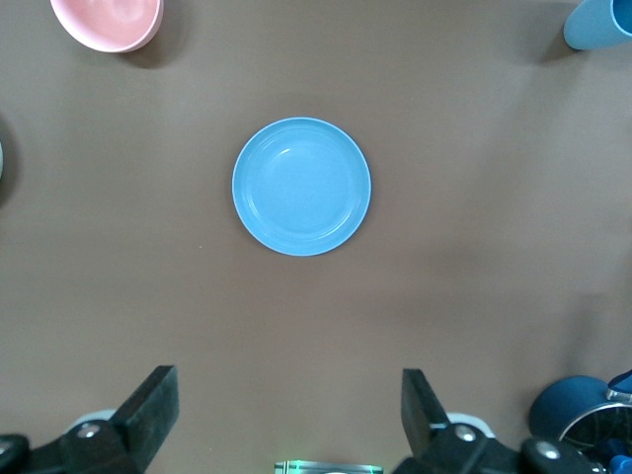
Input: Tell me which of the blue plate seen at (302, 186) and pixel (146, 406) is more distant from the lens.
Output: blue plate seen at (302, 186)
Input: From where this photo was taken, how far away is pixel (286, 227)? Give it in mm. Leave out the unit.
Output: 576
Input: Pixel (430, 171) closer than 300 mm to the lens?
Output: no
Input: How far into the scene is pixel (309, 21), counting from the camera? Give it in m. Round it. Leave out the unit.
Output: 0.52
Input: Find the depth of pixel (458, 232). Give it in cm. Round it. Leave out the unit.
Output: 58
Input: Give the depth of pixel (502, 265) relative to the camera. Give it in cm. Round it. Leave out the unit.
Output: 60
